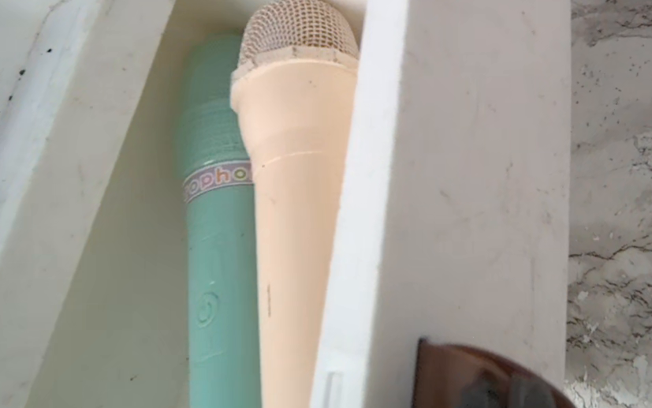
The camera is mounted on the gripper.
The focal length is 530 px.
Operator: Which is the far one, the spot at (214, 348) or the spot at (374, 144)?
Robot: The spot at (214, 348), by depth.
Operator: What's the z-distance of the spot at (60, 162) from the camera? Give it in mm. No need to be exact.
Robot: I'd say 193 mm.
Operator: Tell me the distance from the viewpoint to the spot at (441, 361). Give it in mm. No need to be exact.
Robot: It's 100 mm away.
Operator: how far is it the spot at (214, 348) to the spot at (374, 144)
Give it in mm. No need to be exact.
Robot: Roughly 113 mm.
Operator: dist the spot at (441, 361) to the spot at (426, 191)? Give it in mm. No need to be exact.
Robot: Straight line: 30 mm.
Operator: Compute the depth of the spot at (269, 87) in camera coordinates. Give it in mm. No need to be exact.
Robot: Maybe 188 mm.
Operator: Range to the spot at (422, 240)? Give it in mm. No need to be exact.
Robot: 106 mm.
